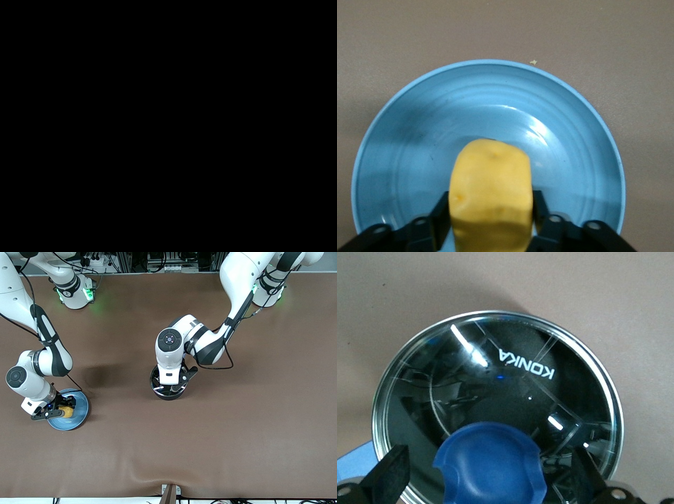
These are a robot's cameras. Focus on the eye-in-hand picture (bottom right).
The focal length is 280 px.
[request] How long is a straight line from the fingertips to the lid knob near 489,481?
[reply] The lid knob near 489,481 is located 0.024 meters from the end effector's fingertips.
